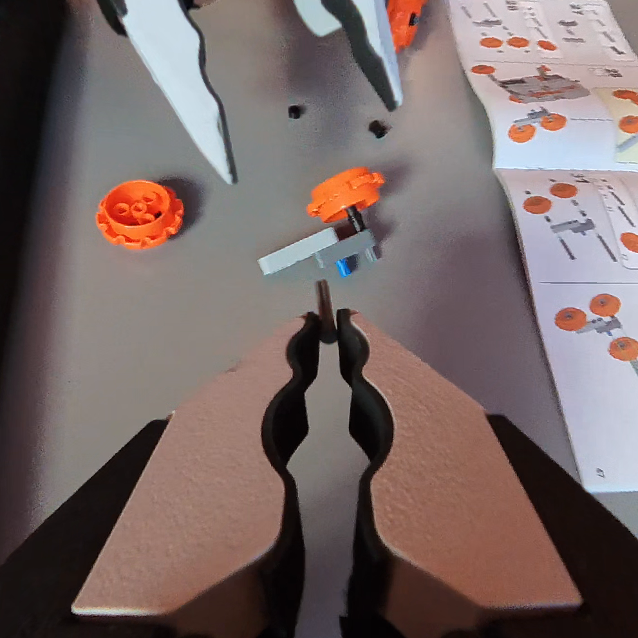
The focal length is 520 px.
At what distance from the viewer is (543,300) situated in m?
0.25

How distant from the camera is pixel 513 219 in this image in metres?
0.28

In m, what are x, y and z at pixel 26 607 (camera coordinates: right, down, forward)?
(-0.036, 0.036, 0.063)

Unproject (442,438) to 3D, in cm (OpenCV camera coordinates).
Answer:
(2.2, 2.1, 8.8)

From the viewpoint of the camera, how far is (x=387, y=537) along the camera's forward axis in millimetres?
70

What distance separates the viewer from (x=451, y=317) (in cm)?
24.7

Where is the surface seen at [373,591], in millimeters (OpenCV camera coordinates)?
(8, 39, 71)

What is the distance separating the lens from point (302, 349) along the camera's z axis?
0.394 feet

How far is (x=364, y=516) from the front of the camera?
0.07m

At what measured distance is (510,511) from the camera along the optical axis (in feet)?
0.24

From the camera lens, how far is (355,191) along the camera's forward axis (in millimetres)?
244

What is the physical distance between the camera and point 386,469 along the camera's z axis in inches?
3.22
